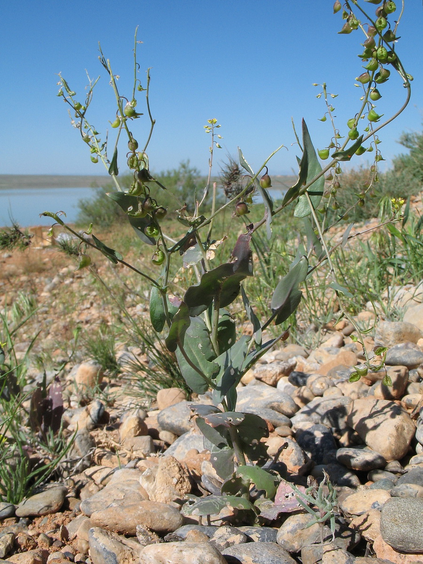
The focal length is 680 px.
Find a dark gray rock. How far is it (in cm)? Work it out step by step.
Pixel: (43, 502)
Opposite edges: (16, 513), (67, 491)
Apparent size = √((67 - 16)² + (513 - 491)²) = 56 px
Physical size ≈ 4.3 cm
Depth = focal length × physical size / apparent size = 680 × 4.3 / 56 = 52.2 cm
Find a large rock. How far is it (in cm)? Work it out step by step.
Pixel: (382, 426)
Opposite edges: (352, 402), (408, 447)
Apparent size = √((408 - 352)² + (447 - 402)²) = 72 px
Physical size ≈ 5.5 cm
Depth = focal length × physical size / apparent size = 680 × 5.5 / 72 = 51.9 cm
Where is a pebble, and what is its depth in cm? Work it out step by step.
Pixel: (138, 516)
Opposite edges: (90, 518), (182, 517)
Apparent size = √((182 - 90)² + (518 - 517)²) = 92 px
Physical size ≈ 6.3 cm
Depth = focal length × physical size / apparent size = 680 × 6.3 / 92 = 46.6 cm
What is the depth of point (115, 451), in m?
0.606
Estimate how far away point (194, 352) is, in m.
0.461
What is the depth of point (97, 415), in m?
0.669
